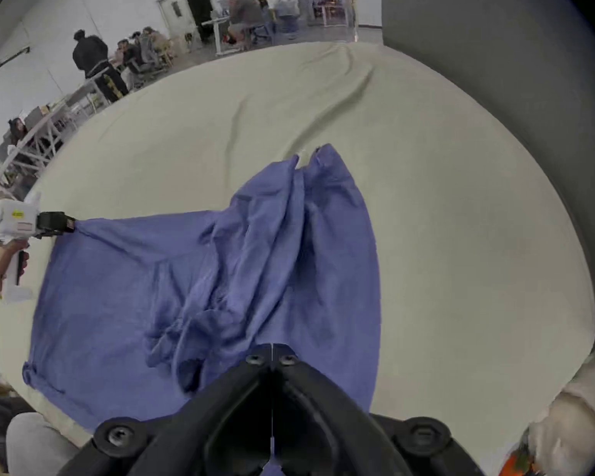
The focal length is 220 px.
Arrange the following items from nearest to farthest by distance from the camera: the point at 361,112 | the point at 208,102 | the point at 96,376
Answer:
the point at 96,376 < the point at 361,112 < the point at 208,102

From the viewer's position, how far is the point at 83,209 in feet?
1.06

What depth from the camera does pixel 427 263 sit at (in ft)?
0.72

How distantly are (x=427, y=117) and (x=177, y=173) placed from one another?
505mm

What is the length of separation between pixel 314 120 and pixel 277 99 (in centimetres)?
13.7

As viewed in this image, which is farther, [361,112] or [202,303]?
[361,112]

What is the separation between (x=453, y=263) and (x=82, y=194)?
0.74 metres

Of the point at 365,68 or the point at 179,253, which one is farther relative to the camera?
the point at 365,68

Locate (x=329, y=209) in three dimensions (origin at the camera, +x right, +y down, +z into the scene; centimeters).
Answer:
(3.8, -3.4, 25.6)

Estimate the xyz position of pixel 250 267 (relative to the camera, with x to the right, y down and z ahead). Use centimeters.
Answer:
(-4.2, 2.7, 19.5)

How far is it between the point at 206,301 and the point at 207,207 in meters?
0.14

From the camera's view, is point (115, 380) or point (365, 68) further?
point (365, 68)

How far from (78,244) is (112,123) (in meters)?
0.66

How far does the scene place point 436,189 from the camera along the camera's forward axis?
271 mm

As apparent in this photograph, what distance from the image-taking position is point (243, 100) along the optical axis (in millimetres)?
455

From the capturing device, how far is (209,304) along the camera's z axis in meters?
0.20

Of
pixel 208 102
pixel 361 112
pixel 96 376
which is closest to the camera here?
pixel 96 376

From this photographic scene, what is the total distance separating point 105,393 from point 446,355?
1.297 ft

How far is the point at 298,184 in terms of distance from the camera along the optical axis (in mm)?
263

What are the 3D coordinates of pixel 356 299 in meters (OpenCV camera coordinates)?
(0.058, 0.058, 0.201)

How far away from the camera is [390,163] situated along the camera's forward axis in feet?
0.98

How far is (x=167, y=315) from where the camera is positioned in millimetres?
194

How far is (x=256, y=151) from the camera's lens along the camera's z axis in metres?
0.33
